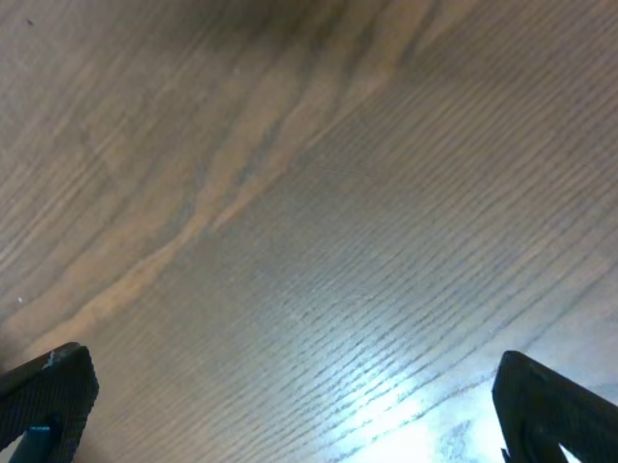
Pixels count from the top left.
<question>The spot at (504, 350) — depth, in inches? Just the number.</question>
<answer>9</answer>
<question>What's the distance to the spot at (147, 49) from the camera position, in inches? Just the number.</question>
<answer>10</answer>
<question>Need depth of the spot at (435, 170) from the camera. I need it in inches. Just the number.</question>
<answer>9</answer>
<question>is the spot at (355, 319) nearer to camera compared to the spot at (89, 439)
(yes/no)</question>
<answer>yes</answer>
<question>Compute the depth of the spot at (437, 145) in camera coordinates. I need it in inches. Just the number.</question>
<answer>9</answer>
